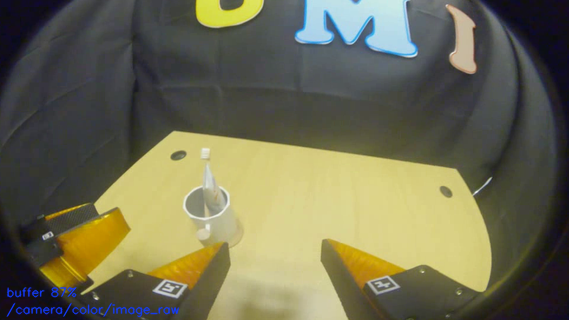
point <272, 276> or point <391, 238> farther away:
point <391, 238>
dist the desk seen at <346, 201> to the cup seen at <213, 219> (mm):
305
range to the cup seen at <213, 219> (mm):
242
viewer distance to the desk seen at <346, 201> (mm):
423
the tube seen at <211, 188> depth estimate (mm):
244
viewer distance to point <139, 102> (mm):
630
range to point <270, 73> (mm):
543
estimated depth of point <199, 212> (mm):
281
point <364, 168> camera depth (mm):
532
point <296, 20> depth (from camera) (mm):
422
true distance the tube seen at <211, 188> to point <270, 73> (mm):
468
